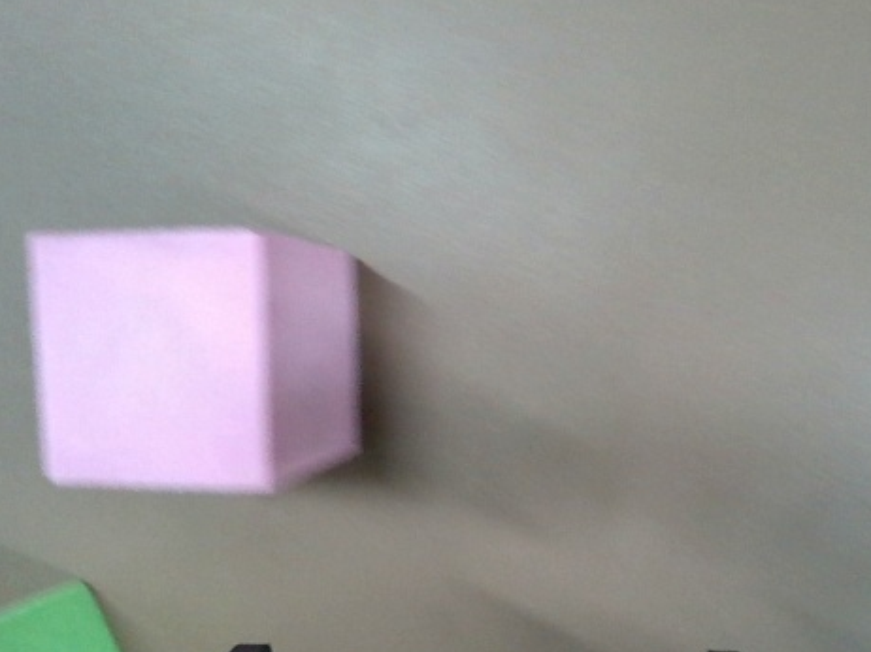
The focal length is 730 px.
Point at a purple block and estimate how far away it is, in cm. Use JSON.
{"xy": [191, 357], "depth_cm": 17.1}
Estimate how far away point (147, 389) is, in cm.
17.4
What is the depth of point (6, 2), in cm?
22.8
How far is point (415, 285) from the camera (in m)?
0.23
